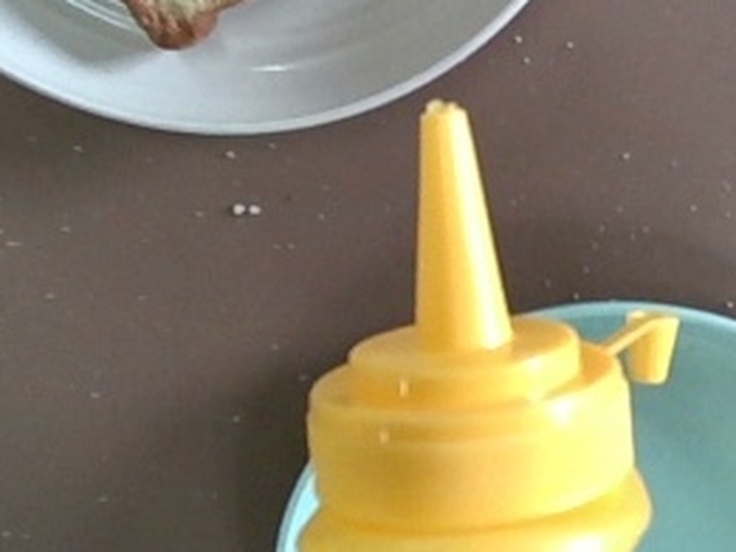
Along the camera's viewing axis, the spot at pixel 142,542 is 367mm out.
Along the camera's viewing axis, the yellow squeeze bottle @ 469,499 is 112mm out.
Along the camera's viewing axis, the spot at pixel 139,4 is 271mm out.
Along the camera's viewing axis, the spot at pixel 142,288 is 329mm out.
